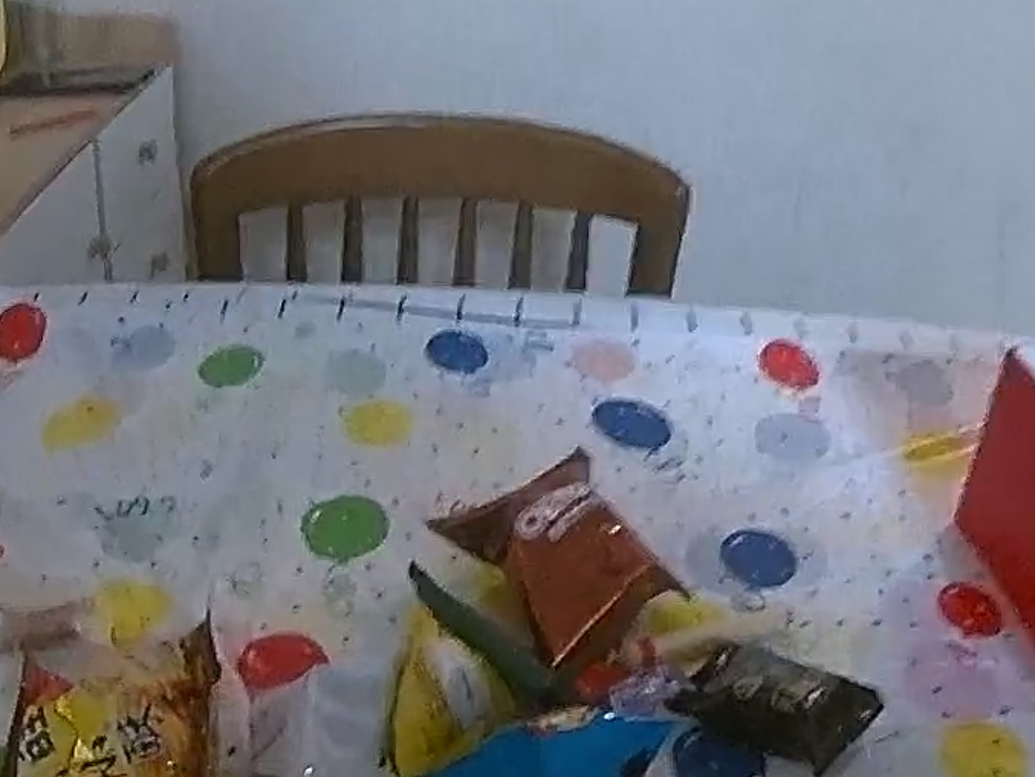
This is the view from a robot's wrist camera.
> To drag the yellow-red bag at (118, 744) away from the centre of the photo, which way should it be pulled, right or left?
left
> If the camera image were flipped horizontally, on which side of the blue packet at (541, 767) would the black packet at (777, 699) appear, left or right?
left
> If one sentence says the yellow-red bag at (118, 744) is not left of centre and another says the yellow-red bag at (118, 744) is not right of centre, which sentence is wrong, the second or the first?
the first
> A graduated filter darkens the photo progressively toward its top edge. Which of the brown packet at (569, 549) or the black packet at (777, 699) gets darkened more?
the brown packet
